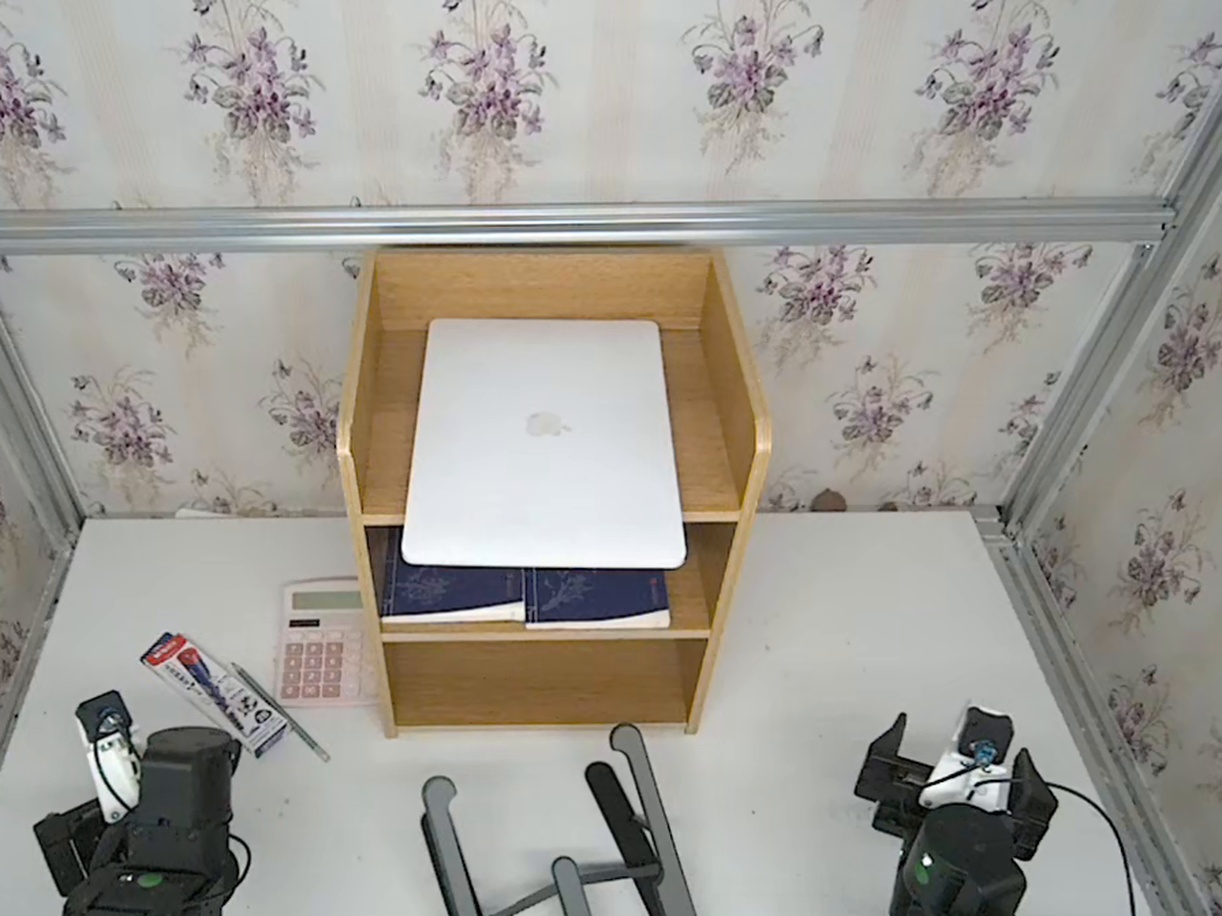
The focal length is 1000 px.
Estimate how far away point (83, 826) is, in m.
0.740
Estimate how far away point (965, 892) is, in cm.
64.6
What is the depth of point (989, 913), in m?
0.642
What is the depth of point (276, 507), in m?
1.263
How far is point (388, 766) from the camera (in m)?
1.016
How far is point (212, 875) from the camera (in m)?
0.664
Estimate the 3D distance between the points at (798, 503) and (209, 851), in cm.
87.0
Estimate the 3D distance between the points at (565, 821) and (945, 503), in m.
0.688
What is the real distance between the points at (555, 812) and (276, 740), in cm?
29.2
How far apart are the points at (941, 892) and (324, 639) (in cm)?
66.4
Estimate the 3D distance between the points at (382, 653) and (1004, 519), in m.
0.837
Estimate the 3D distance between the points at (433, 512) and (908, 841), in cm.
44.1
